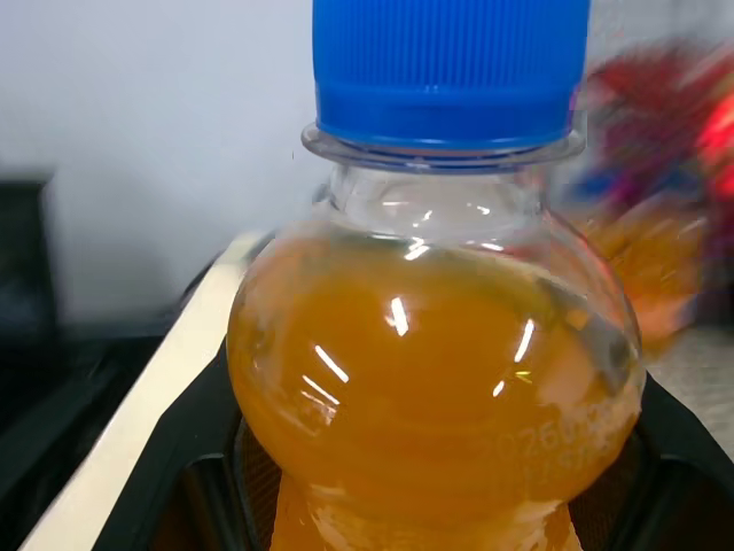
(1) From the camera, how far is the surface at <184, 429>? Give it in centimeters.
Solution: 6.4 centimetres.
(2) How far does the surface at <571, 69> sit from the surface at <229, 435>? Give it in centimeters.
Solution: 6.5 centimetres.
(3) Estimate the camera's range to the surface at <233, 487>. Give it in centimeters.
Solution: 6.1 centimetres.
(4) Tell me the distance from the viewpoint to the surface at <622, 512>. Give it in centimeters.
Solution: 6.5 centimetres.
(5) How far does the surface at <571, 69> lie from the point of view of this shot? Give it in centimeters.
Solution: 5.7 centimetres.
